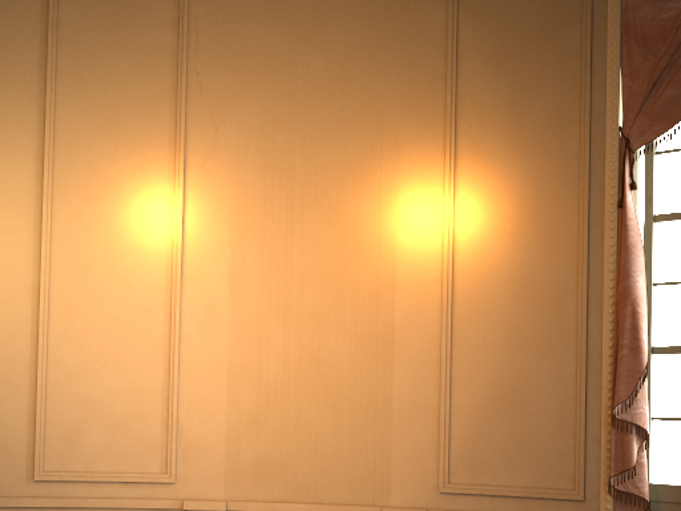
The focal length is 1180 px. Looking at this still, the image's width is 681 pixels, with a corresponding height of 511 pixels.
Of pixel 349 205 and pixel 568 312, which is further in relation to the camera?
pixel 349 205

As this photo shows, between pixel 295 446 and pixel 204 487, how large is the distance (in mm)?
511

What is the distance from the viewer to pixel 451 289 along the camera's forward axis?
19.1 feet

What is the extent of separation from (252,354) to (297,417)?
1.29 ft

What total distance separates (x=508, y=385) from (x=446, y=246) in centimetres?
74

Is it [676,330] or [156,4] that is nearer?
[676,330]

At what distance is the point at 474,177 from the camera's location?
5.88 metres

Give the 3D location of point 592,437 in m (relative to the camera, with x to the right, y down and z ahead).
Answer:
(1.16, 0.84, 5.47)

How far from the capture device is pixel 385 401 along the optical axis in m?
5.85

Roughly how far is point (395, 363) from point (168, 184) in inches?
58.2

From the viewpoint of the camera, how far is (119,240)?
5.97 metres

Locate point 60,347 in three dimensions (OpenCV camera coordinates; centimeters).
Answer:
(-141, 46, 584)

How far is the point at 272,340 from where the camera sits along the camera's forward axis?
19.6ft

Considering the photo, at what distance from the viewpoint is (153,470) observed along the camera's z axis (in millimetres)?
5853

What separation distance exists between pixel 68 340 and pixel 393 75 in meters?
2.10

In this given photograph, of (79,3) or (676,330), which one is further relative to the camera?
(79,3)

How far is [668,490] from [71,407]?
9.51ft

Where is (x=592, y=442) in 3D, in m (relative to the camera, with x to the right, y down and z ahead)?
(1.16, 0.86, 5.47)

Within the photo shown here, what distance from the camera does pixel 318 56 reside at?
614 centimetres

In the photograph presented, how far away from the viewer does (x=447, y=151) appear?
592 cm

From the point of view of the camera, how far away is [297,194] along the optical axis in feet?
19.9
